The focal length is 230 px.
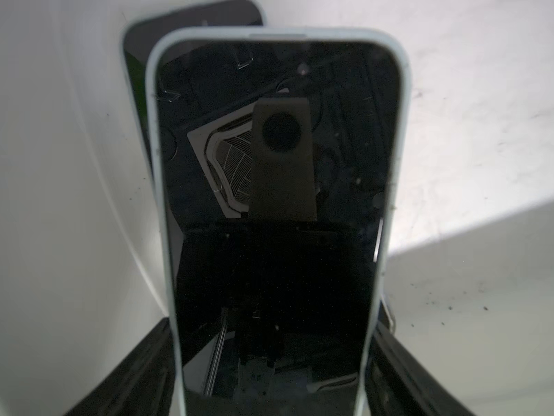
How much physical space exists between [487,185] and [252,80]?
12.9 cm

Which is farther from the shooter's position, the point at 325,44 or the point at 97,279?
the point at 97,279

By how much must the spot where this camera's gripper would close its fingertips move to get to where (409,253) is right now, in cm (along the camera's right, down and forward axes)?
(7.5, -2.5, 3.3)

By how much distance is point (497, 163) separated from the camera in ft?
0.392

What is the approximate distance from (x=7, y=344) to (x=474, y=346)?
0.207 metres

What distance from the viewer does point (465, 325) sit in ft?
0.437

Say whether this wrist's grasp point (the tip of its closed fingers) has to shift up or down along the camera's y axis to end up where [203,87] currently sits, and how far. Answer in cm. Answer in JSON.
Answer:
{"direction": "up", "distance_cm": 8.2}

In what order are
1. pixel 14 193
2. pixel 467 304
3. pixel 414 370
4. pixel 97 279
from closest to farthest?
pixel 414 370 < pixel 14 193 < pixel 97 279 < pixel 467 304

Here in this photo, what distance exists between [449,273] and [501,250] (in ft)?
0.092

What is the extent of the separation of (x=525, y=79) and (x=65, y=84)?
22.2cm

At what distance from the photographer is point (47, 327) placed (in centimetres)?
8.5

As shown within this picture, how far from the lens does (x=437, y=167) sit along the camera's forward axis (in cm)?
12.1

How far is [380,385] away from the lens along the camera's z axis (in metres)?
0.072

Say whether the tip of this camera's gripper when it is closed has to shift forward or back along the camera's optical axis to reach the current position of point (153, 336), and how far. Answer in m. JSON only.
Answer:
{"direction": "back", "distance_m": 0.022}

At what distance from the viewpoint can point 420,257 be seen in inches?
5.11

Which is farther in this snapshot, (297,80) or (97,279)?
(97,279)

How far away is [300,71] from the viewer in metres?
0.067

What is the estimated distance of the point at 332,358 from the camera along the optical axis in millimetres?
79

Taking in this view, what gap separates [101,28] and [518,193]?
22.7 cm

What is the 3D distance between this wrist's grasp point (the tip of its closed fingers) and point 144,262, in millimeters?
83

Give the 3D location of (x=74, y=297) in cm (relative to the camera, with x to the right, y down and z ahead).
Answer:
(-8.5, 3.5, 9.6)

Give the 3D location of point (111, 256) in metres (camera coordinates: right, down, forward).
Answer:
(-0.084, 0.023, 0.116)

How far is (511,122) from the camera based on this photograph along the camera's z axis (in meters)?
0.116

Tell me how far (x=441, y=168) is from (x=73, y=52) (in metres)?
0.194

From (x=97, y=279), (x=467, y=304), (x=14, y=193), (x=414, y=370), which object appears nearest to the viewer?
(x=414, y=370)

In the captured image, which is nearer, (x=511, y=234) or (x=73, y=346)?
(x=73, y=346)

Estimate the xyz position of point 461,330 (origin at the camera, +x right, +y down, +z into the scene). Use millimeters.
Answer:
(102, 63, 133)
